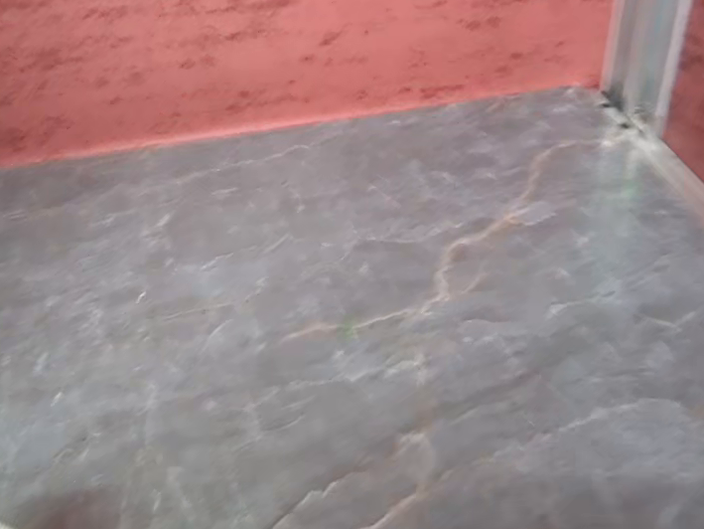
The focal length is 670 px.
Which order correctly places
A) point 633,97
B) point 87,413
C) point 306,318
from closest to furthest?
point 87,413 → point 306,318 → point 633,97

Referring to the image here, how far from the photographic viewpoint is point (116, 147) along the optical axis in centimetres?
46.7

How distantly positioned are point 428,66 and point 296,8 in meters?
0.102

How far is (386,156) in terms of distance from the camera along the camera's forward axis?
413 mm

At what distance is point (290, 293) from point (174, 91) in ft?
0.651

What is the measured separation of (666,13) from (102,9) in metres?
0.370

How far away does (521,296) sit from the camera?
31.6 cm

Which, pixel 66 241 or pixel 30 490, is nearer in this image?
pixel 30 490

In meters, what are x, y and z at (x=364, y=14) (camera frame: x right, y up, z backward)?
(0.009, 0.157, -0.442)

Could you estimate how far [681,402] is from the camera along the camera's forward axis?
267mm

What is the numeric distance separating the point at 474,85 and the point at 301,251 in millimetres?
213

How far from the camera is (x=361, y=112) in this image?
0.484 m

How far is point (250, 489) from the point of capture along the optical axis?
0.831 ft

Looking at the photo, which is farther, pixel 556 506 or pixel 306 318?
pixel 306 318

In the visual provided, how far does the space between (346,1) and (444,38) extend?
0.245 feet

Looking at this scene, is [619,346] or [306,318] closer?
[619,346]

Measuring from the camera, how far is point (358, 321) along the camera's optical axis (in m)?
0.312

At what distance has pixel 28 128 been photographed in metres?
0.453

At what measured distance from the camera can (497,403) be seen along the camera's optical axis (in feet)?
0.896

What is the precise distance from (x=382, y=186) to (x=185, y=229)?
4.51 inches

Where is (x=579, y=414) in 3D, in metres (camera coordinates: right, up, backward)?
(0.090, -0.054, -0.266)

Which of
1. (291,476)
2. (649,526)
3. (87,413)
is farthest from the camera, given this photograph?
(87,413)

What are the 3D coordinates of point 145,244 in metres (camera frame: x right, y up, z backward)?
(-0.112, 0.011, -0.366)
